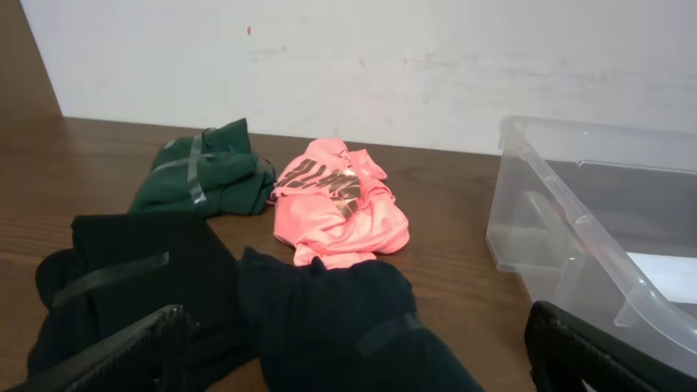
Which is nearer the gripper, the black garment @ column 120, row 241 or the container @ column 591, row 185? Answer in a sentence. The black garment is the nearer one.
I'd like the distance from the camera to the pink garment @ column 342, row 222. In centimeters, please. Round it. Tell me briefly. Estimated at 34 cm.
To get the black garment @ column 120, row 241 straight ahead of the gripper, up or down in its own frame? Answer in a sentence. You'd move down.
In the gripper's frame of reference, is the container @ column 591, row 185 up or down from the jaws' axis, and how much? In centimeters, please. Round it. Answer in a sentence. For the arm to point straight at the container @ column 591, row 185, its up/down shift in the gripper frame is 9 cm down.
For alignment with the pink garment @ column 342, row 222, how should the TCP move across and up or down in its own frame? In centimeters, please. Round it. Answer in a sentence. Move the gripper 1 cm to the left and 10 cm down.
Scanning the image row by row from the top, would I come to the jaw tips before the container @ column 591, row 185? No.
